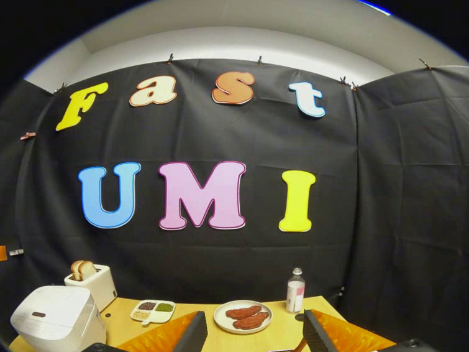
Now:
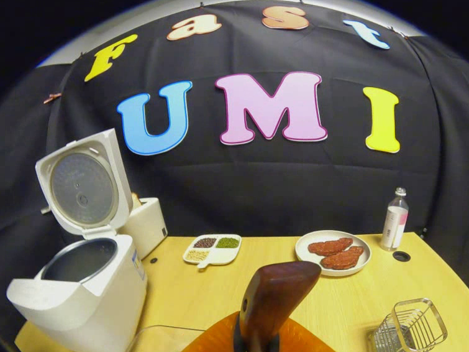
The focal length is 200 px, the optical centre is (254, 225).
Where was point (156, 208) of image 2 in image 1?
[108, 275]
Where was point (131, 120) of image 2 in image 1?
[89, 191]
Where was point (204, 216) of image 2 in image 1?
[147, 284]
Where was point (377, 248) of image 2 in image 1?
[282, 312]
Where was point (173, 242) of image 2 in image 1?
[122, 303]
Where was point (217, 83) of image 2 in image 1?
[160, 169]
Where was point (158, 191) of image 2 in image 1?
[110, 260]
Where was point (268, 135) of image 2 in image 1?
[197, 223]
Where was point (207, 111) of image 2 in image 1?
[151, 195]
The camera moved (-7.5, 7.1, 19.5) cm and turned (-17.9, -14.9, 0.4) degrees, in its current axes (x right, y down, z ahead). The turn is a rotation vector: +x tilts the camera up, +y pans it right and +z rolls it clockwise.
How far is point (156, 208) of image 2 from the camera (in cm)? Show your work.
Same point in image 1: (108, 275)
Lens distortion: too large to triangulate
Depth: about 61.0 cm
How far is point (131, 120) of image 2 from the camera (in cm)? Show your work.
Same point in image 1: (89, 191)
Lens distortion: too large to triangulate
Depth: about 55.2 cm
